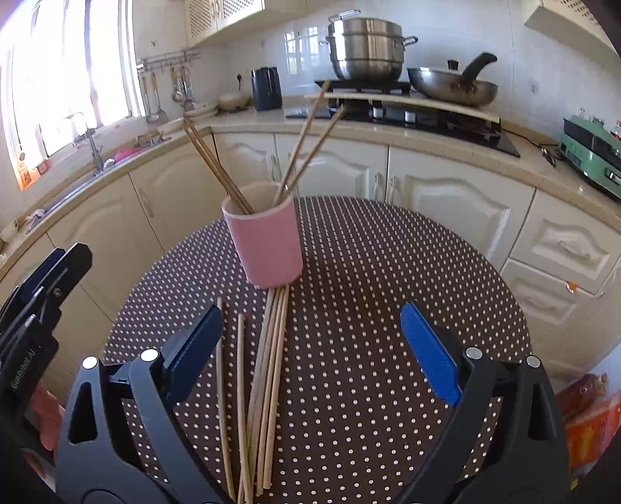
- Camera-to-round dotted table at (388,271) range, in centimeters? Digits only.
= 30.4
- At which pixel can you see the black kettle, and how far away, in centimeters?
= (266,89), 98.3 centimetres
- Does the pink cup measure less than 4 centimetres from side to side?
= nope
